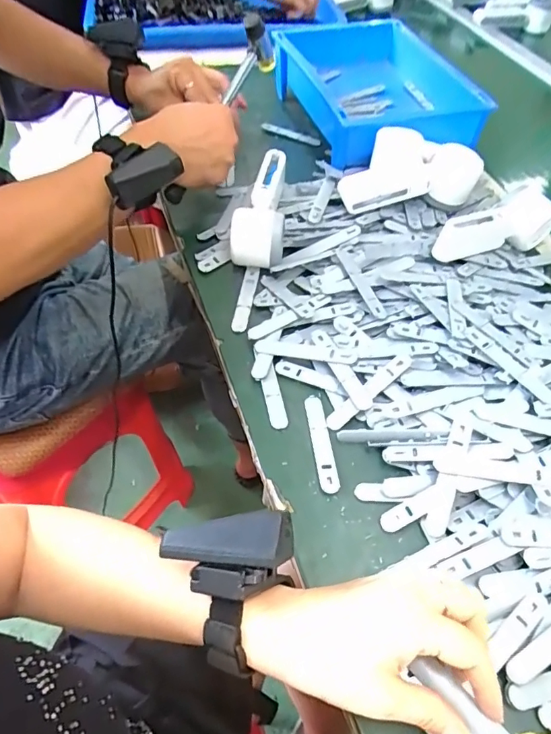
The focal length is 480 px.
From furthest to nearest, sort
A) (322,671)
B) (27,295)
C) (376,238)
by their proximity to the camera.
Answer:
(27,295)
(376,238)
(322,671)

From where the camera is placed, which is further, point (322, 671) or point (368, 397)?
point (368, 397)

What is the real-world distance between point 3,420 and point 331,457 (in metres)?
0.477

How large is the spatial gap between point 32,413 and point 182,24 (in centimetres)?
79.4

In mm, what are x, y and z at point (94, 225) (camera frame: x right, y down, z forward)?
(-172, -134, 481)

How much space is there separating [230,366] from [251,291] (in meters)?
0.102

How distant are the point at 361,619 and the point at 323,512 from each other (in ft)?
0.411

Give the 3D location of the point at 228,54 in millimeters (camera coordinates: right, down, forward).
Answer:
(-91, -620, 1016)

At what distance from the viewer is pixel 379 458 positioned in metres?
0.396

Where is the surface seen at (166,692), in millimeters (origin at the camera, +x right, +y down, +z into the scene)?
(-94, 280, 401)

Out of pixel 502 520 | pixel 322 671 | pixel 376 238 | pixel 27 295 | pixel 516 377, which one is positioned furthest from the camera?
pixel 27 295

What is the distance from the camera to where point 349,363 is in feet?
1.436

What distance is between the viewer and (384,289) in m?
0.501

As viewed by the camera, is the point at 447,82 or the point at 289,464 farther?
the point at 447,82

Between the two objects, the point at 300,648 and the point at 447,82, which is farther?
the point at 447,82

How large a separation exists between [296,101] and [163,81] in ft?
0.858

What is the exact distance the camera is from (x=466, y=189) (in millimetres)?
588

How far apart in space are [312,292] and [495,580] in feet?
1.026

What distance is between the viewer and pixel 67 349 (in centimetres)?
61.4

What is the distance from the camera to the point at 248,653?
24.3 cm

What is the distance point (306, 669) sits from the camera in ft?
0.767

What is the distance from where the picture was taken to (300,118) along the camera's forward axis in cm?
87.3

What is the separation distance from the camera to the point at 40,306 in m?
0.641
